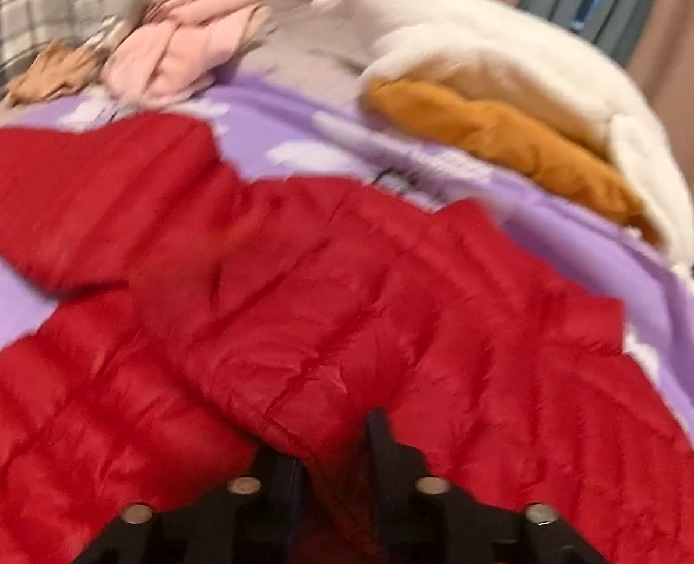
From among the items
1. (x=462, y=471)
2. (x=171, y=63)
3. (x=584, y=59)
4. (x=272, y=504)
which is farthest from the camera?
(x=171, y=63)

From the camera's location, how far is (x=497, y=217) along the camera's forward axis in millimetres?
313

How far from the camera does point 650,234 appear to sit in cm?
27.0

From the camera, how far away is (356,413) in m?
0.12

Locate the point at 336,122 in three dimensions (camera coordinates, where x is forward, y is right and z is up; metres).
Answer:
(0.359, -0.011, 0.169)

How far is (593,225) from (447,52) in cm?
20.8

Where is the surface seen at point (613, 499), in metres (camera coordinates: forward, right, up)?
(0.119, 0.133, -0.101)

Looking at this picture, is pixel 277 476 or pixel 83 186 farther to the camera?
pixel 83 186

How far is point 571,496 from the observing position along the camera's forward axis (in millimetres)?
118

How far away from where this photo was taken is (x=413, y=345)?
0.16m

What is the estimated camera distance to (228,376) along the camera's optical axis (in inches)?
4.78

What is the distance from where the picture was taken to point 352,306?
160 millimetres

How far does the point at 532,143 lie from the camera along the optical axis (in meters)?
0.29

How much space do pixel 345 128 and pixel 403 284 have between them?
0.773 feet

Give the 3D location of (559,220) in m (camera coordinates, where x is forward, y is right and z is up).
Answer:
(0.288, 0.190, 0.061)

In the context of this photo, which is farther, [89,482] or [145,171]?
[145,171]

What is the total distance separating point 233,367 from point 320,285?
59mm

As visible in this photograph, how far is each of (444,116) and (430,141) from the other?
0.03 meters

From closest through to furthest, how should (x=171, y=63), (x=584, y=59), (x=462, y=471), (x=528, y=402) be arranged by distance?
(x=462, y=471)
(x=528, y=402)
(x=584, y=59)
(x=171, y=63)

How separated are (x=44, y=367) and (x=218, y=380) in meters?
0.08

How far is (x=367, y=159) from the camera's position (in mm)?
353

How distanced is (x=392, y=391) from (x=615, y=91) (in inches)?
15.46

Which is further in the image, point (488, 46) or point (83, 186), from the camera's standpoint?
point (488, 46)
